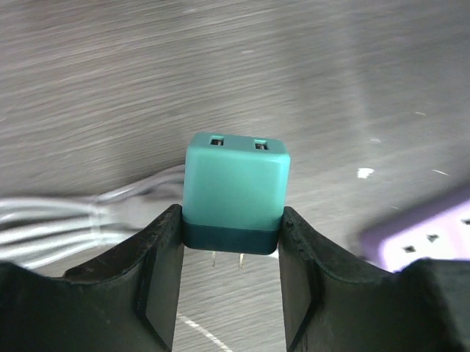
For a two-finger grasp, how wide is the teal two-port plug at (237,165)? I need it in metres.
0.040 metres wide.
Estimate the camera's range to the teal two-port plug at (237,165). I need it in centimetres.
Estimated at 11.8 centimetres.
